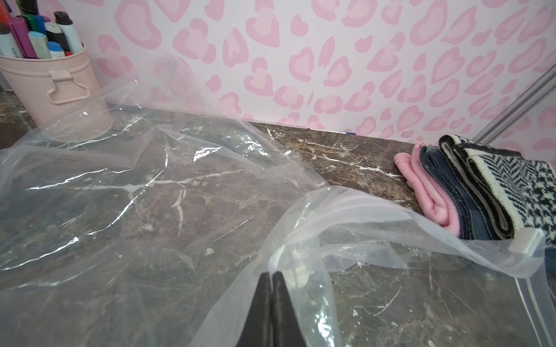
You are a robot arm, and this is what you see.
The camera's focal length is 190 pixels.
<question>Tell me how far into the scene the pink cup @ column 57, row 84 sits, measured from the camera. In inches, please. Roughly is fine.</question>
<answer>~10 in</answer>
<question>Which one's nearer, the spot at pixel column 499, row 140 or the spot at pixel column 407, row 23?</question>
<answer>the spot at pixel column 407, row 23</answer>
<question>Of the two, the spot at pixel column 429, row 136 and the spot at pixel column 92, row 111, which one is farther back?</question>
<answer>the spot at pixel column 429, row 136</answer>
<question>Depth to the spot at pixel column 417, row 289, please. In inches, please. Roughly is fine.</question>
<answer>~11 in</answer>
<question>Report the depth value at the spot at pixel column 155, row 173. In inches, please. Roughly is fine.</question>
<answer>~12 in</answer>
